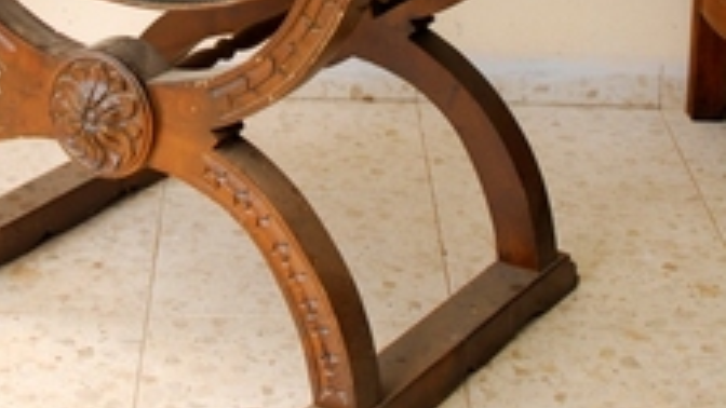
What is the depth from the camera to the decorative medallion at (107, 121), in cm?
206.2
